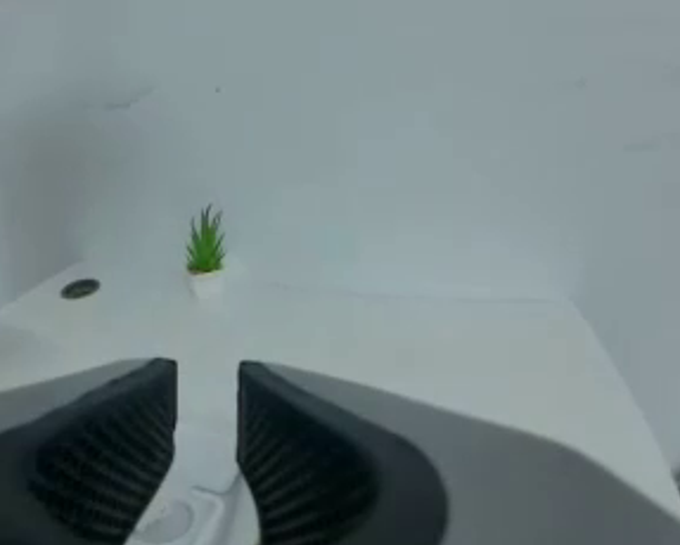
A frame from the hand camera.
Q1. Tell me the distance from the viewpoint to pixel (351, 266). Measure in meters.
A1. I'd estimate 0.501 meters.

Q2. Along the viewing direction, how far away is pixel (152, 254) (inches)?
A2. It's about 21.2 inches away.

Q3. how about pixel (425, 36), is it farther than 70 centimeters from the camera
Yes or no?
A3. No

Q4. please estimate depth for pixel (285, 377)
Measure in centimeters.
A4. Depth: 10.9 centimeters.

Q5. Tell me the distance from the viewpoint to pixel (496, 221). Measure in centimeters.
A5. It's roughly 45.1 centimeters from the lens.

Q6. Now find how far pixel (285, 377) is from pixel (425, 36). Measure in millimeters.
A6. The distance is about 395 millimeters.

